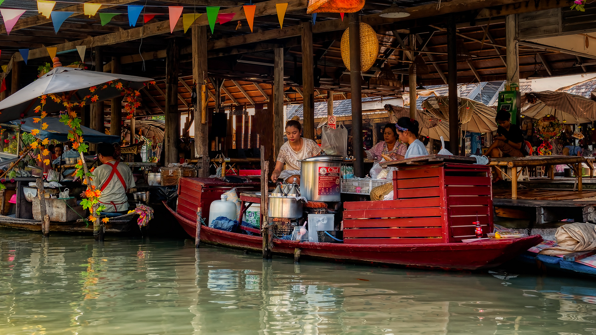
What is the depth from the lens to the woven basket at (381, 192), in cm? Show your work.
Edges: (370, 196), (393, 188)
True span across the view ≈ 30.4 cm
Span in the image = sqrt((393 - 370)^2 + (196 - 188)^2) = 24 px
Focal length ≈ 520 px
Distance from the camera = focal length * true span / span in the image = 520 * 30.4 / 24 = 658.7 cm
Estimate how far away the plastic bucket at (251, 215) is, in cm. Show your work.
Edges: (256, 203), (256, 227)
True span across the view ≈ 36.2 cm
Span in the image = 227 - 203 = 24 px
Distance from the camera = focal length * true span / span in the image = 520 * 36.2 / 24 = 784.3 cm
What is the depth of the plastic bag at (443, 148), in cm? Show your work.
Edges: (441, 136), (441, 154)
True span across the view ≈ 21.7 cm
Span in the image = 154 - 136 = 18 px
Distance from the camera = focal length * true span / span in the image = 520 * 21.7 / 18 = 626.9 cm
